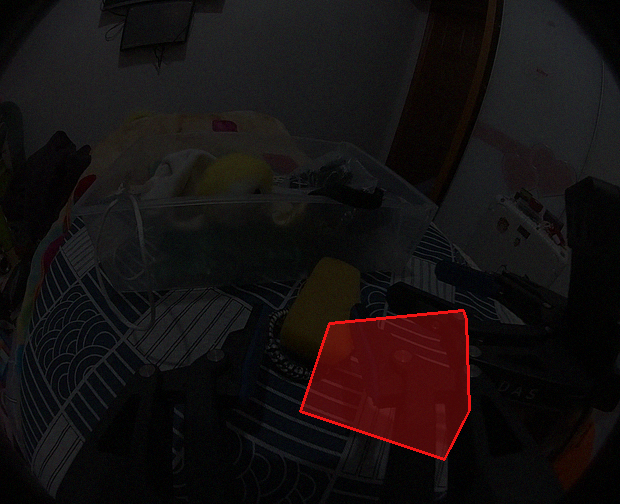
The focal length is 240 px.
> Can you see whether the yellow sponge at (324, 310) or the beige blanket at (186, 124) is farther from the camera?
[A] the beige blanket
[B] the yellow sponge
[A] the beige blanket
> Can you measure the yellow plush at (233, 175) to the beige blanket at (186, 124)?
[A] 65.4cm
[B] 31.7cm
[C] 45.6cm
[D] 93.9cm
[A] 65.4cm
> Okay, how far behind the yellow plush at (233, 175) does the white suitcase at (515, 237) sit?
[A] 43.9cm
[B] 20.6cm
[A] 43.9cm
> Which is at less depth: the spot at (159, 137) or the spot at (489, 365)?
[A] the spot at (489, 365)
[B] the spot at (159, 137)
[A] the spot at (489, 365)
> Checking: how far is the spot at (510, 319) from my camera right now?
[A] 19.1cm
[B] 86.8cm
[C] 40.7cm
[A] 19.1cm
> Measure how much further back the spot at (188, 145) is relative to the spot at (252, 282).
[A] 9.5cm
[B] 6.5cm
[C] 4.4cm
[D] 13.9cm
[C] 4.4cm
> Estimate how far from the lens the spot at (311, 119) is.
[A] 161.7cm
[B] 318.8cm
[A] 161.7cm
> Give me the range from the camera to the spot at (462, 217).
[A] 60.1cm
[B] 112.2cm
[B] 112.2cm
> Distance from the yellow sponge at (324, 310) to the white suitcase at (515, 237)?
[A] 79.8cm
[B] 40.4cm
[A] 79.8cm
